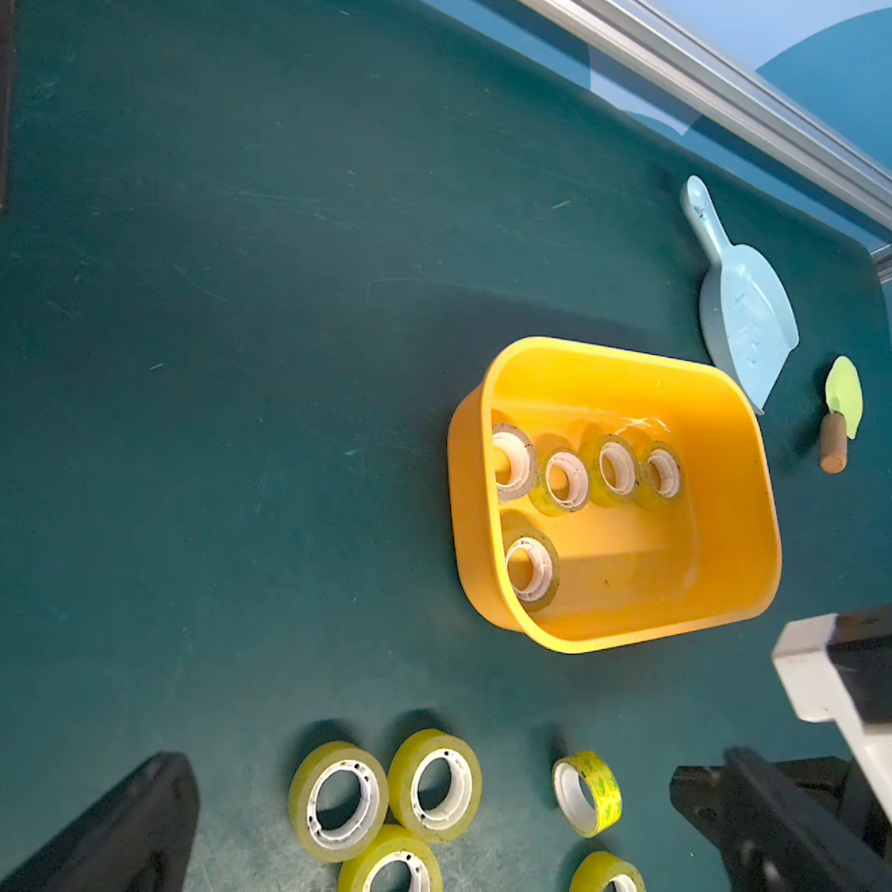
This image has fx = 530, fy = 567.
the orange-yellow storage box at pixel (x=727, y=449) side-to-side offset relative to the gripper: 7.9 inches right.
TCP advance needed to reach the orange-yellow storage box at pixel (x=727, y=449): 11.5 inches.
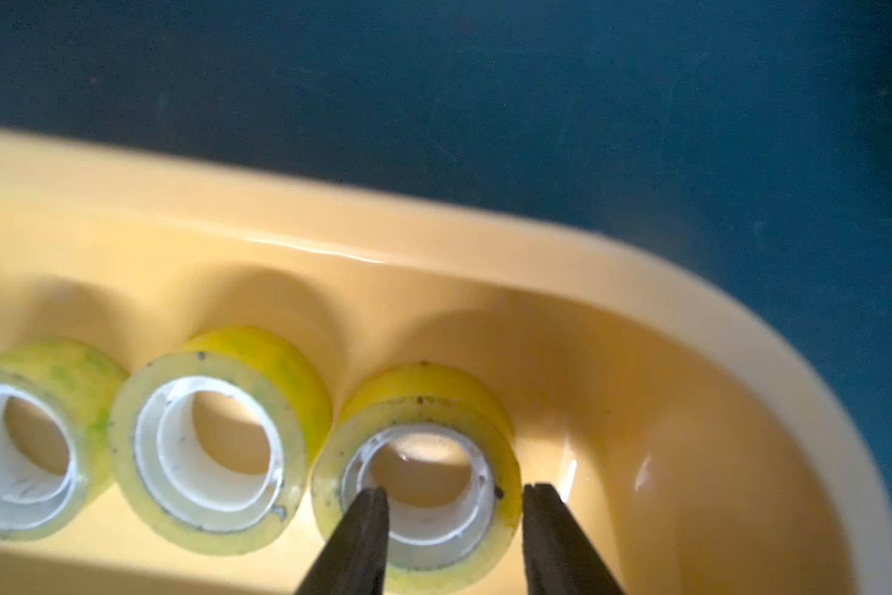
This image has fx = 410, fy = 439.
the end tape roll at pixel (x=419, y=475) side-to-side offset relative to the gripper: 0.3 inches left.
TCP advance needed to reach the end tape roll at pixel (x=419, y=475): 0.5 inches.
